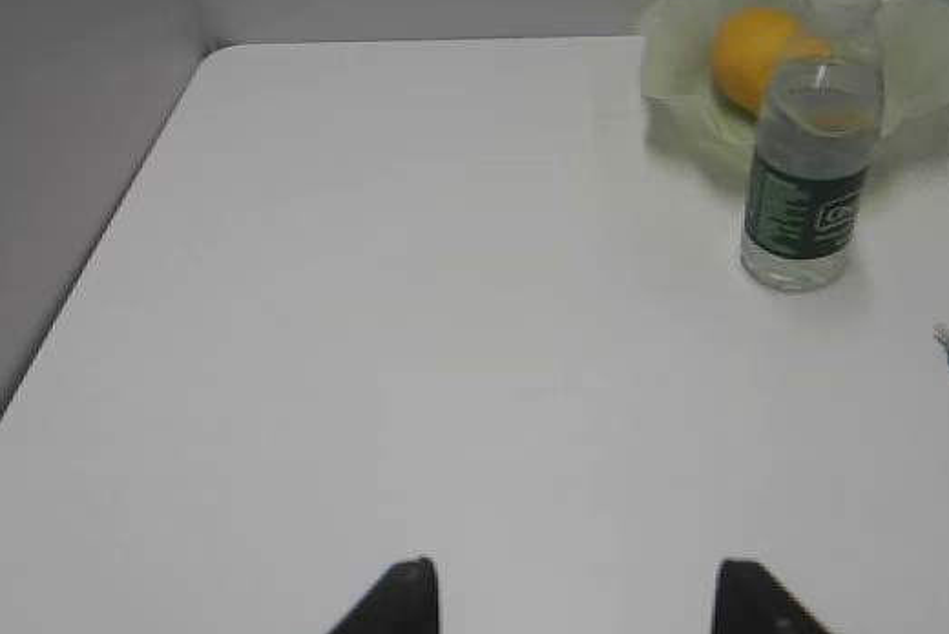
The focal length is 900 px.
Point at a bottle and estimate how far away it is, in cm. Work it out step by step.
Position in the image: (818, 132)
Endpoints: (758, 122), (877, 141)
Size in the image = sqrt((877 - 758)**2 + (141 - 122)**2) = 121 px
Real size ~ 5.7 cm
Distance from the camera = focal length * real size / size in the image = 900 * 5.7 / 121 = 42.4 cm
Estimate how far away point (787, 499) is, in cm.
41.1
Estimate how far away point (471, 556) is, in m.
0.399
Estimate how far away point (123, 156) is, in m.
0.586
